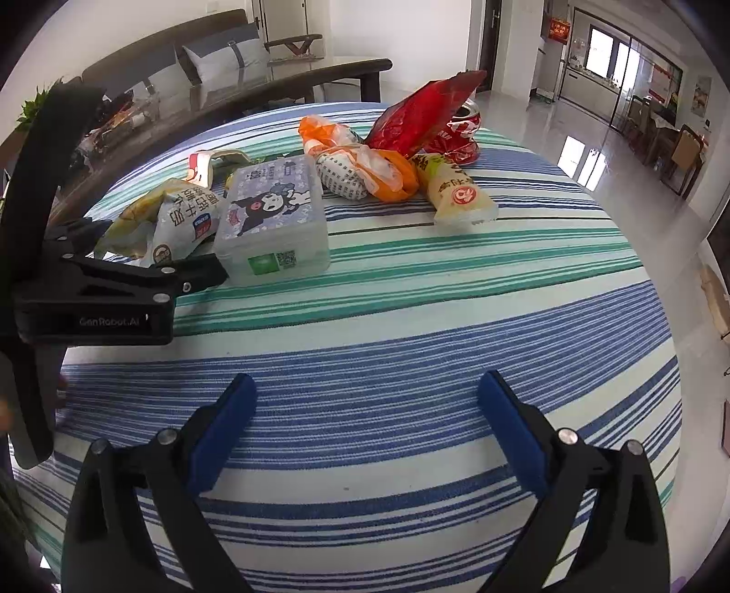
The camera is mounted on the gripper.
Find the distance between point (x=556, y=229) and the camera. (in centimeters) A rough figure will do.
Close to 18 cm.
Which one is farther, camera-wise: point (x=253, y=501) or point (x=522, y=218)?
Farther: point (x=522, y=218)
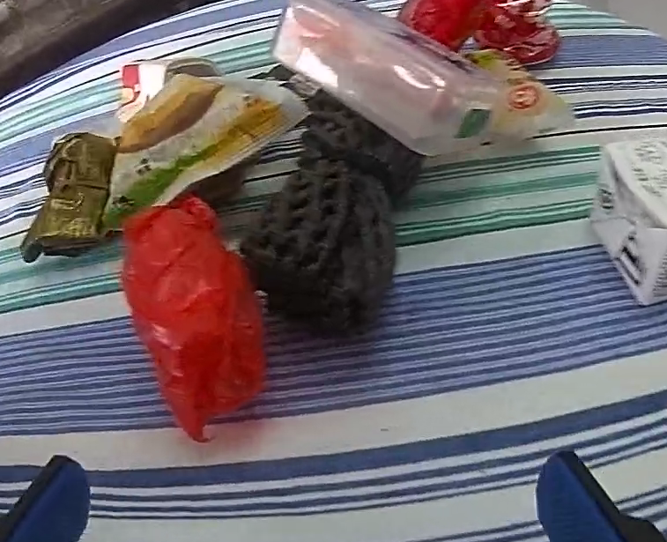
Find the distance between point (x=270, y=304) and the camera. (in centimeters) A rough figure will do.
Close to 17 cm.
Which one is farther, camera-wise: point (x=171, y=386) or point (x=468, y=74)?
Farther: point (x=468, y=74)
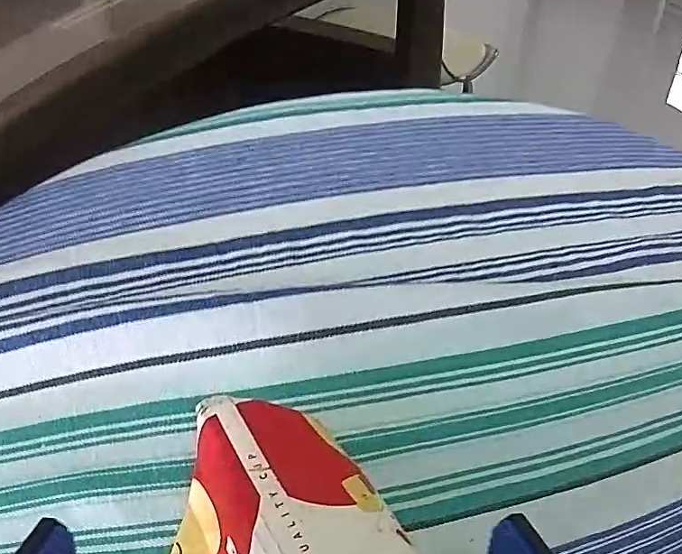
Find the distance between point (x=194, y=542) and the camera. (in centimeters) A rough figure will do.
Close to 12 cm.
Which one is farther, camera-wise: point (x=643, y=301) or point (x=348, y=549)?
Farther: point (x=643, y=301)
